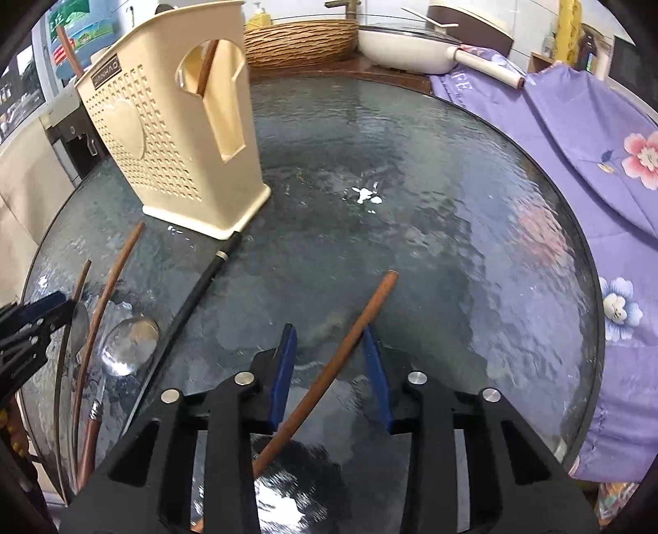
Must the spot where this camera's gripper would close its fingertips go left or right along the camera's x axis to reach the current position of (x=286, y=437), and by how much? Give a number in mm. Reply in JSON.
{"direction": "left", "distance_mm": 22}

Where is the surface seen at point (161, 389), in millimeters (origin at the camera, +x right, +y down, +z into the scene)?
(-101, 74, 114)

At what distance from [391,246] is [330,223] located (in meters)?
0.047

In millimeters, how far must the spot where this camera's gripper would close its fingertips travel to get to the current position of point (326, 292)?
30

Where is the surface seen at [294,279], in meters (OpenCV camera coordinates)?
(-0.021, 0.008, 0.156)

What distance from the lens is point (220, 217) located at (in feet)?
0.537

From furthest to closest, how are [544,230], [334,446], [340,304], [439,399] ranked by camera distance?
1. [544,230]
2. [340,304]
3. [334,446]
4. [439,399]

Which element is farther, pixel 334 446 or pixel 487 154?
pixel 487 154

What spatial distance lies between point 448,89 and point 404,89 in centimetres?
17.6

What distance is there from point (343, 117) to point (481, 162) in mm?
186

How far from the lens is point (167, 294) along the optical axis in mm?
152

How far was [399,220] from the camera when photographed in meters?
0.182

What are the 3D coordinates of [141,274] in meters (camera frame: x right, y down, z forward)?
(-0.151, 0.007, 0.163)

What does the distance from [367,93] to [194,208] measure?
375 mm

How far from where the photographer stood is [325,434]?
4.10 inches

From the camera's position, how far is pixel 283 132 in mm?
277

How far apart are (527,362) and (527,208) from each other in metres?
0.161

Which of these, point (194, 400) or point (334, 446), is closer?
point (194, 400)

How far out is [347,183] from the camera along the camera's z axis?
8.23 inches

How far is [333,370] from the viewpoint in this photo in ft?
0.401

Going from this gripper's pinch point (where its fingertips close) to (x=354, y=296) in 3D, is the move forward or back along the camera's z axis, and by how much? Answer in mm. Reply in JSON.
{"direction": "forward", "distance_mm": 19}

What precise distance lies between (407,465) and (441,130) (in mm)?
358

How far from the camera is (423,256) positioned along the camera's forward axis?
0.163m

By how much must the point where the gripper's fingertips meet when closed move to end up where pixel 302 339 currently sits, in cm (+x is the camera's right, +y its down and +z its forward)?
(-1.6, 0.4, 0.5)

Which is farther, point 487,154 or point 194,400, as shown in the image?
point 487,154

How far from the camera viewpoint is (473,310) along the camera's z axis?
13.8 centimetres

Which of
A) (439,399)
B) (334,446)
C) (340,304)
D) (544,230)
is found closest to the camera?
(439,399)
